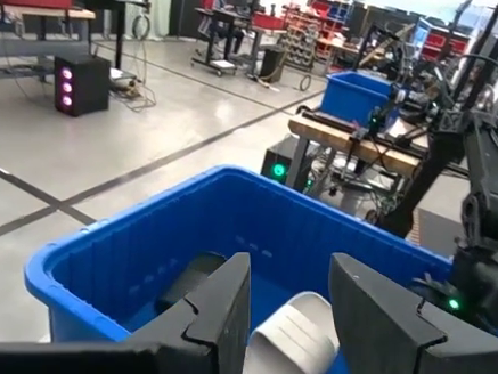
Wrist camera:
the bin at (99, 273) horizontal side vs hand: Left.
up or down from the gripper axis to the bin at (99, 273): Down.
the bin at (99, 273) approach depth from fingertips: 32.2 cm.
